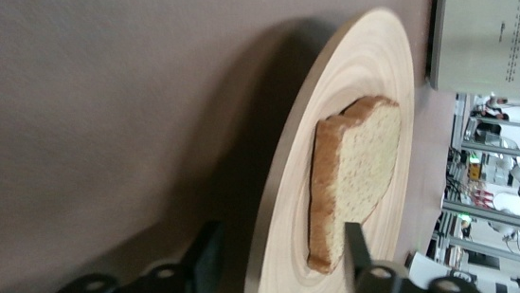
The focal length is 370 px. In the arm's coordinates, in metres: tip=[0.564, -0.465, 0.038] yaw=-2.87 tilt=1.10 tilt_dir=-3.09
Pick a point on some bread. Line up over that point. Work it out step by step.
Bread: at (356, 140)
Where the gripper would land: (272, 251)
Gap right in the picture ≈ 0.105 m
Gap up in the picture ≈ 0.020 m
Picture right, in the arm's axes = (cos(yaw), sin(yaw)) = (cos(-2.87), sin(-2.87)) = (-0.963, -0.268)
Picture up, in the arm's axes = (-sin(yaw), cos(yaw)) = (0.268, -0.963)
Move = gap right * picture right + gap up * picture up = 0.105 * (-0.963, -0.268) + 0.020 * (0.268, -0.963) = (-0.096, -0.047) m
New position = tip + move = (0.564, -0.465) + (-0.096, -0.047) = (0.468, -0.512) m
Distance to move = sqrt((-0.096)^2 + (-0.047)^2) = 0.107 m
Lined up to begin with (within 0.02 m)? 0.107 >= 0.02, so no
